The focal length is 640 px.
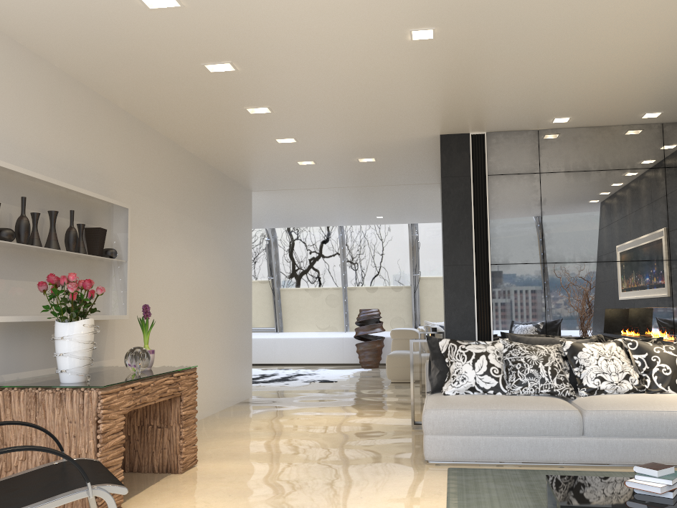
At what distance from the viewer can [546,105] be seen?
547 cm

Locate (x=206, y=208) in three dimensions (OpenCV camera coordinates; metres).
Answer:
(-1.52, -0.52, 7.36)

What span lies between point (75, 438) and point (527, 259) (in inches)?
167

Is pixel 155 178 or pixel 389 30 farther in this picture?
pixel 155 178

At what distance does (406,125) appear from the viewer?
6029 millimetres

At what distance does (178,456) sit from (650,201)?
15.5ft

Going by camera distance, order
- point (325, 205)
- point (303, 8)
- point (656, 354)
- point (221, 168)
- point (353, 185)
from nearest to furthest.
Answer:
point (303, 8), point (656, 354), point (221, 168), point (353, 185), point (325, 205)

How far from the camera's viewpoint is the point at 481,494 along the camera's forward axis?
392 centimetres

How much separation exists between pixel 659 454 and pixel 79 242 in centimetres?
434

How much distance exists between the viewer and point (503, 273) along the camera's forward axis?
6108mm

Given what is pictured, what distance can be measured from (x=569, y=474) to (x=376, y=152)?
3.93 m

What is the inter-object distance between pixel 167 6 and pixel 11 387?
2.34m

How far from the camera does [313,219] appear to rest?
11973 millimetres

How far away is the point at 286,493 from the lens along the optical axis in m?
4.05

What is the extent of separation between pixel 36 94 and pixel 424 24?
8.53 ft

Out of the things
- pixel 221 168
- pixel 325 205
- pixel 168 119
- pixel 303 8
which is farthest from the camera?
pixel 325 205

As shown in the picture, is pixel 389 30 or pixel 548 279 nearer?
pixel 389 30

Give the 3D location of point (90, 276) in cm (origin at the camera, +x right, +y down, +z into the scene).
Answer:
(-177, 16, 458)

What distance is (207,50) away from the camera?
168 inches

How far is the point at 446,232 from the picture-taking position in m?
6.23

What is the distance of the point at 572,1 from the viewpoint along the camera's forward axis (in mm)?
3631

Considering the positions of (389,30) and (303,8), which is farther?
(389,30)

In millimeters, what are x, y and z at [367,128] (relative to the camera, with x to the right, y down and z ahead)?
(278, -1204, 6087)
